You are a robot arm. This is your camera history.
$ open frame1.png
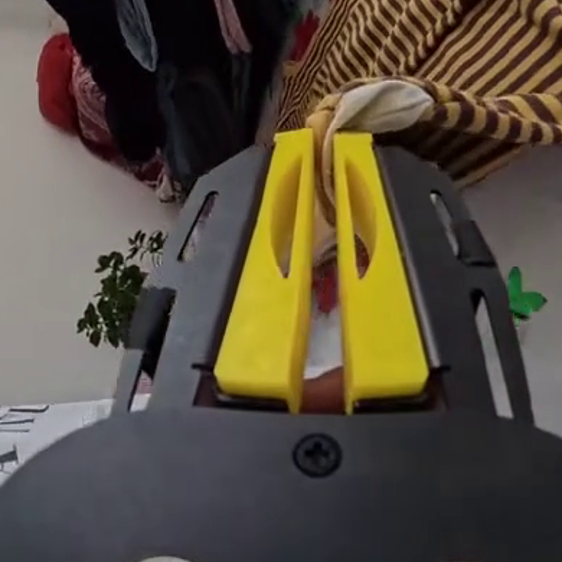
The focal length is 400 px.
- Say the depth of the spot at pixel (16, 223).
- The spot at pixel (16, 223) sits about 146 centimeters away.
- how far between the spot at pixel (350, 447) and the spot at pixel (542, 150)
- roughly 24 centimeters
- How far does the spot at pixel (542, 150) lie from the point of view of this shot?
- Roughly 21 centimeters from the viewpoint.
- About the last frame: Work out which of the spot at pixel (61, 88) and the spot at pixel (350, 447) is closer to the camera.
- The spot at pixel (350, 447) is closer to the camera.
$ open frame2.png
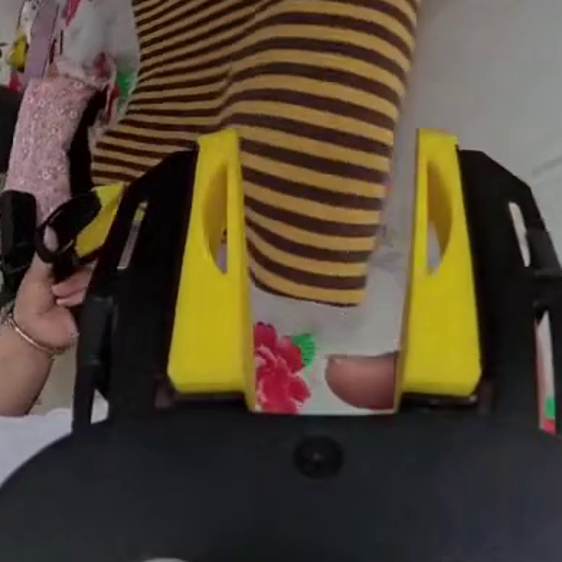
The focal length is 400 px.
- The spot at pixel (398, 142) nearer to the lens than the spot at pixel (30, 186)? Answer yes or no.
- yes
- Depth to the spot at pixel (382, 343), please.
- Roughly 22 centimeters from the viewpoint.
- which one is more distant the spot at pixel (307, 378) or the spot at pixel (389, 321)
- The spot at pixel (307, 378), I'd say.
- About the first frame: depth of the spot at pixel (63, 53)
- Roughly 129 centimeters.
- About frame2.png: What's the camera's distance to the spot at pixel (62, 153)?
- 43 centimeters from the camera.
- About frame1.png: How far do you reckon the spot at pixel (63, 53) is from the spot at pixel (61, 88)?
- It comes to 14 centimeters.
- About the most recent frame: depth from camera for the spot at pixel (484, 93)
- That's 15 centimeters.
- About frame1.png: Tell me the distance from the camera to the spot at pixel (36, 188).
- The depth is 151 centimeters.
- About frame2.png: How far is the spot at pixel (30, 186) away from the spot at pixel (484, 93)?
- About 51 centimeters.
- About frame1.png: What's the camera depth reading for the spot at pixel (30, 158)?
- Roughly 150 centimeters.
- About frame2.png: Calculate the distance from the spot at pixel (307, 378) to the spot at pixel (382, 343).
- About 6 centimeters, straight-line.
